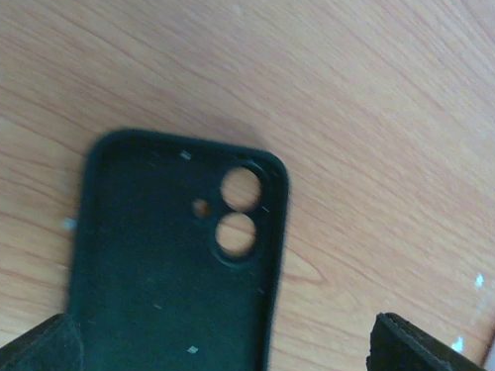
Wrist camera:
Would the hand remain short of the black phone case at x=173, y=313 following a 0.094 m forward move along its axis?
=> No.
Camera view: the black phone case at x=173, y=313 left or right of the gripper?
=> left
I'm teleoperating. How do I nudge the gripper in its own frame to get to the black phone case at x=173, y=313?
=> 0.019 m to the left, 0.028 m down, 0.040 m forward.
